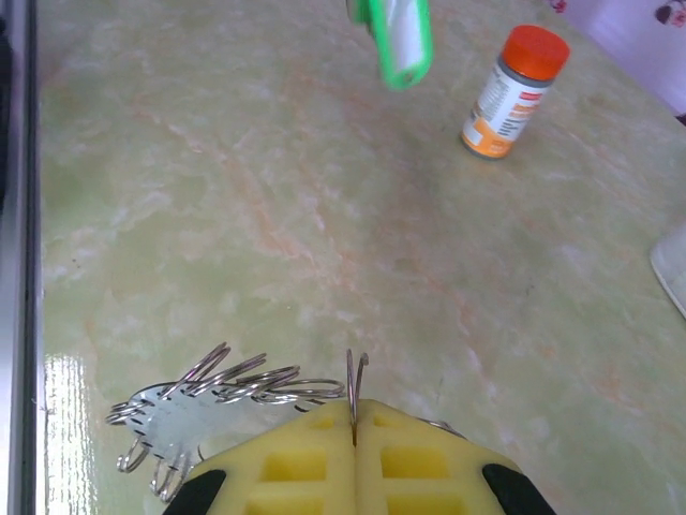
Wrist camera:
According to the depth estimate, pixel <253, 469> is 6 cm from the camera.
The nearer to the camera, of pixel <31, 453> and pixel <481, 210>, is pixel <31, 453>.
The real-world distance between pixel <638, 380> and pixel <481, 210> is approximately 18 cm.
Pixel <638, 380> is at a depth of 30 cm.
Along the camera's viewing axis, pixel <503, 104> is 36 cm out.
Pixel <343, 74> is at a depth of 45 cm.
